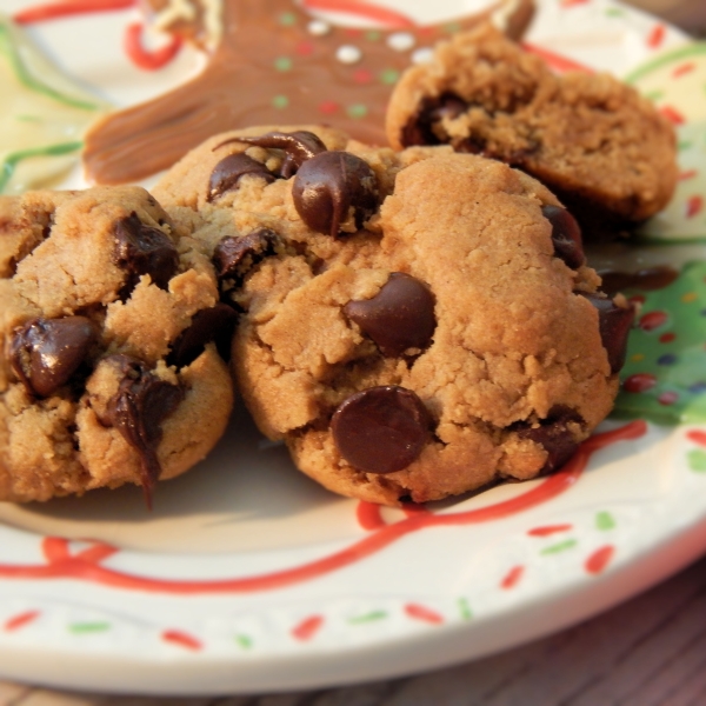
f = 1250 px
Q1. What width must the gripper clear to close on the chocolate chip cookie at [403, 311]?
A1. 5.9 cm.

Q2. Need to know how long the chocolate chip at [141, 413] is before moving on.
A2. 1.7 cm.

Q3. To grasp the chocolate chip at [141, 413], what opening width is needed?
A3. 0.9 cm.

